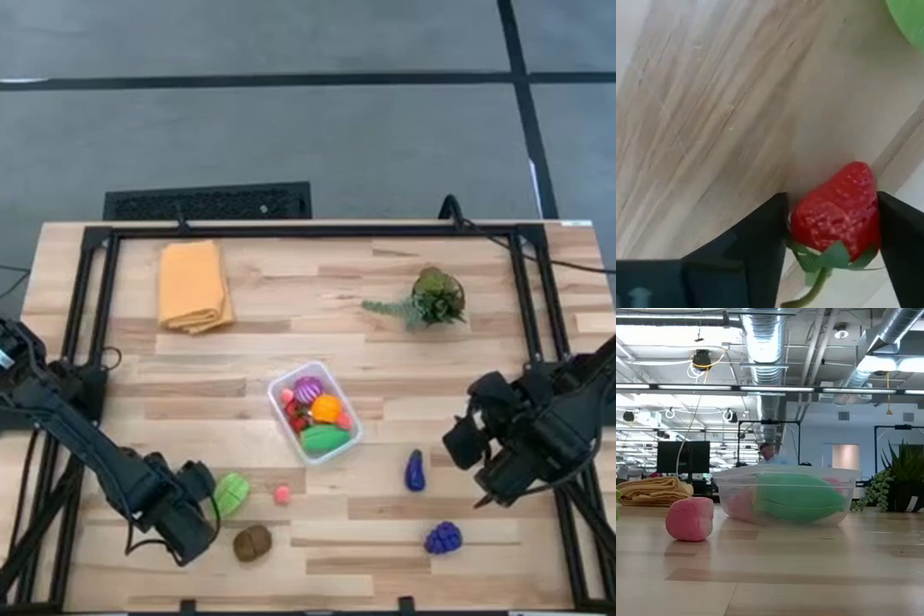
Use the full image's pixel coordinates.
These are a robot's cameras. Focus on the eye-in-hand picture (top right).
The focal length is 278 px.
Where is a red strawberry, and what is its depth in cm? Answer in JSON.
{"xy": [836, 212], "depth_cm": 9.0}
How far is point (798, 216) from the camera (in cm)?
9.2
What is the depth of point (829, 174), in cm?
10.6
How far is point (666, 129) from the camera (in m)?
0.094
